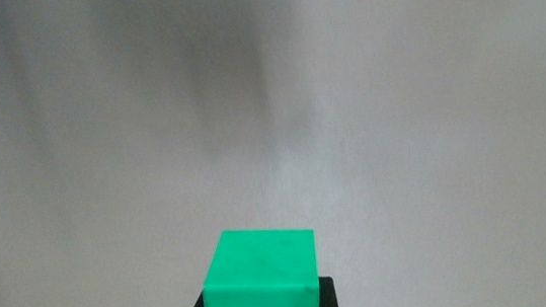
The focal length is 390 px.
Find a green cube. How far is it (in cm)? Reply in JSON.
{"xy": [262, 285], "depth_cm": 11.9}
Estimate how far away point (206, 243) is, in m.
0.32
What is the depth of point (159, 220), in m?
0.31
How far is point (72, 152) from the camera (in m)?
0.30
